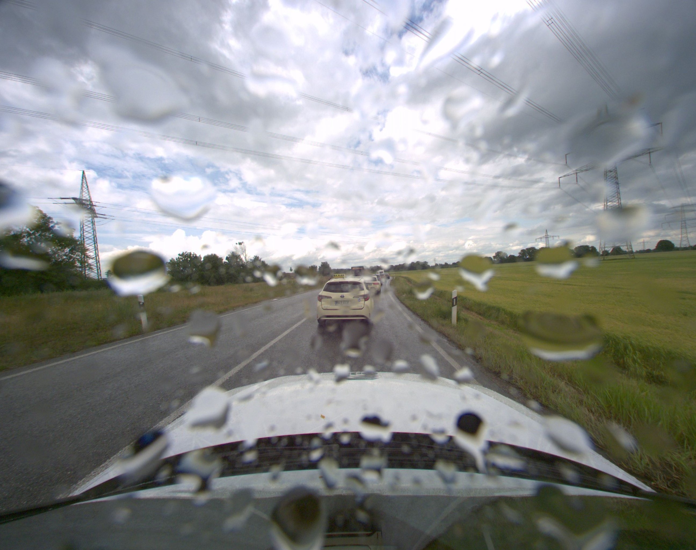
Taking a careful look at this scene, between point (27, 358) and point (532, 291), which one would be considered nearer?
point (27, 358)

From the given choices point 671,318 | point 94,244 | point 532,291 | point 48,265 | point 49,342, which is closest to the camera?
point 49,342

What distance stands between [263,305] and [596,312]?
48.7ft

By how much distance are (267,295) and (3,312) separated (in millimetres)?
17104

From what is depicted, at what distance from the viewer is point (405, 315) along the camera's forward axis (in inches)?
376

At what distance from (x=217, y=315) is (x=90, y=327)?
451cm

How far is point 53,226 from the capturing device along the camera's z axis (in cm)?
3615

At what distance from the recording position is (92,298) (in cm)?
2574

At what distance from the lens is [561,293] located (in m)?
17.1

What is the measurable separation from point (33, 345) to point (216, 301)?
373 inches

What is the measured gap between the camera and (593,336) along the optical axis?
7.23 metres

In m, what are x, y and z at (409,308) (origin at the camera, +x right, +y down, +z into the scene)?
(2.48, 1.51, 11.32)

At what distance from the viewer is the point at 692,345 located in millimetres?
5822

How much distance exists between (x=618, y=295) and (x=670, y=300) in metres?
2.94

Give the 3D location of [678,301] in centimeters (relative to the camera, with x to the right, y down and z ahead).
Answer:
(1477, 128, 1179)

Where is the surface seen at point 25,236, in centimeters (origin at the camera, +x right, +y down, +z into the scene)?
(-4418, -488, 3518)

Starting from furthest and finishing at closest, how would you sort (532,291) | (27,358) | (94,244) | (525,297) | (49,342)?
(94,244) > (532,291) > (525,297) > (49,342) > (27,358)

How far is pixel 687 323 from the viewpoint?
26.9 feet

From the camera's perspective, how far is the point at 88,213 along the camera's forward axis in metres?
55.3

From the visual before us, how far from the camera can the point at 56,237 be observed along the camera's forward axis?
113 ft

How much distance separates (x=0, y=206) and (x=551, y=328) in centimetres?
5779

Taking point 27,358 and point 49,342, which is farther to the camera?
point 49,342

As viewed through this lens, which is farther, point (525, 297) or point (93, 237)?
point (93, 237)
